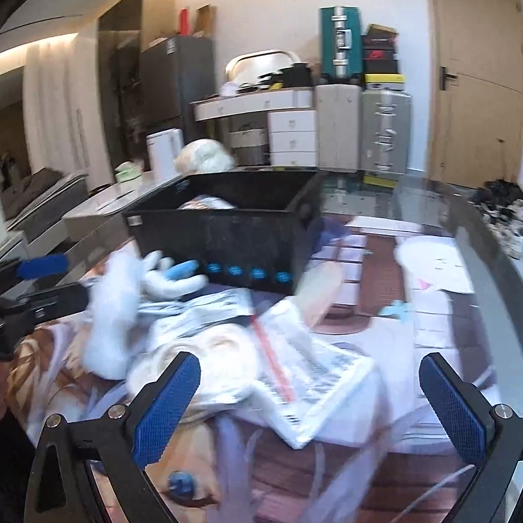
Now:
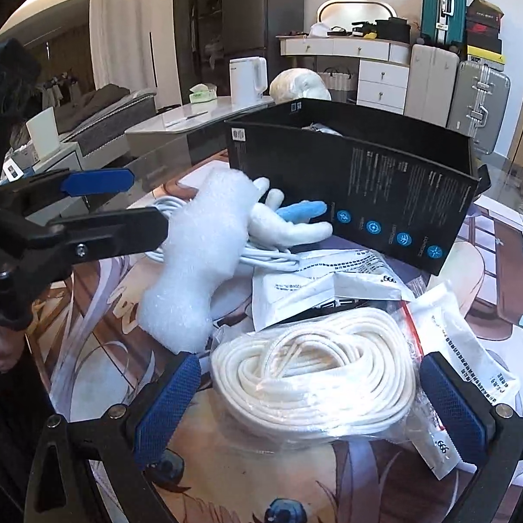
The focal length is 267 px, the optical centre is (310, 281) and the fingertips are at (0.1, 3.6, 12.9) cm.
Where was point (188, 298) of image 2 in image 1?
[109, 341]
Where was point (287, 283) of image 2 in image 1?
[166, 322]
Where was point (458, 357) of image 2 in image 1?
[297, 352]
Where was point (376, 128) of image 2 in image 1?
[247, 188]
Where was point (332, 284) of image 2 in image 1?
[193, 316]
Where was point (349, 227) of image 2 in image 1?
[220, 274]
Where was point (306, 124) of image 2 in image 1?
[193, 197]
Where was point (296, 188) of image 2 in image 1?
[181, 253]
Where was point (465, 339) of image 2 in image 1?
[301, 338]
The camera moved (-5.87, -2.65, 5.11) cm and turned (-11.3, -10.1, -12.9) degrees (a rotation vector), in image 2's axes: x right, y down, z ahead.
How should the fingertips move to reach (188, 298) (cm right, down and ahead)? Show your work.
Same point in image 1: (109, 341)
Lens distortion: too large to triangulate
Depth by eye ≈ 11.6 cm
Right of the camera ≈ -5.7 cm
Down from the camera ≈ 0.8 cm
Offset = (right, down, depth) - fingertips = (-5.7, 0.8, 11.6) - (0.1, 3.6, 12.9) = (-5.8, -2.8, -1.3) cm
Between the fingers? no
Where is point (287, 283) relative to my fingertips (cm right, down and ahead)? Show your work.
Same point in image 1: (166, 322)
Lens distortion: too large to triangulate
Depth by eye ≈ 13.4 cm
Right of the camera = (x - centre x) × depth / focal length = (287 - 310) × 13.4 / 267 = -1.2 cm
Down from the camera = (y - centre y) × depth / focal length = (283 - 281) × 13.4 / 267 = 0.1 cm
Offset = (right, down, depth) - fingertips = (-1.2, 0.1, 13.4) - (0.1, 3.6, 12.9) = (-1.3, -3.5, 0.5) cm
Between the fingers? no
